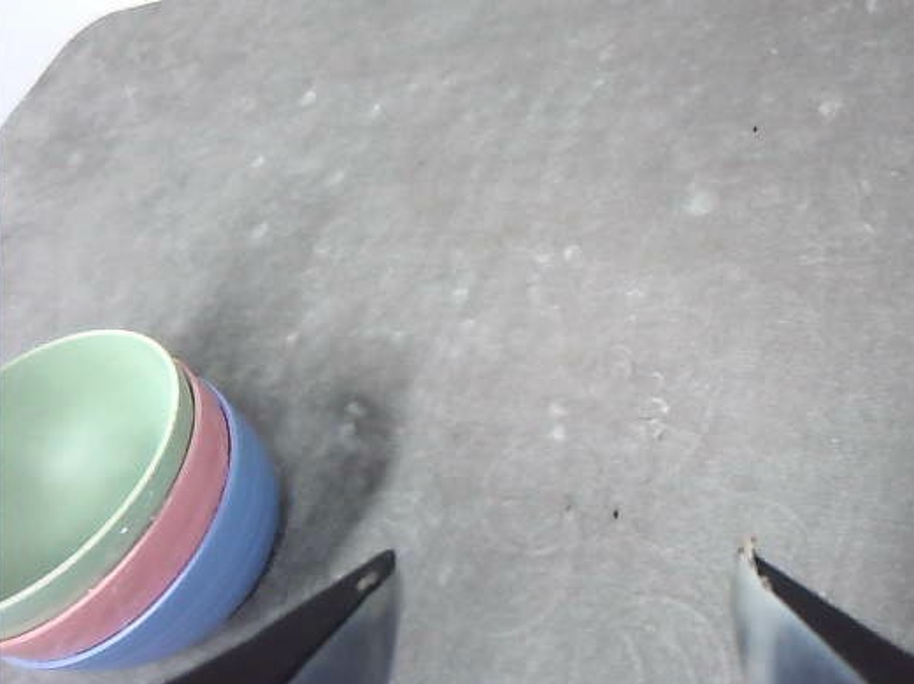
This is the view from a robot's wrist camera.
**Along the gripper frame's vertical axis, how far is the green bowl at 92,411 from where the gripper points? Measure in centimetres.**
down 6.7

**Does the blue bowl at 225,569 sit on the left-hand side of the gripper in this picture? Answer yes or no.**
Yes

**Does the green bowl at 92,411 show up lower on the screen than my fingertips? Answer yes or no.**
No

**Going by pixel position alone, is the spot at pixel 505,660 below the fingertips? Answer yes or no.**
Yes

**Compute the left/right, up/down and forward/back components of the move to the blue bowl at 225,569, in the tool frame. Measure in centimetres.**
left 14.9, then down 11.4, then forward 18.3

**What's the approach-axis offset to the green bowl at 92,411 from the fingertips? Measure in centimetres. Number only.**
25.5

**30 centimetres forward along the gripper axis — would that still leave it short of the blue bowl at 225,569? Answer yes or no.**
No

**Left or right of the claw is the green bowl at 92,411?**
left

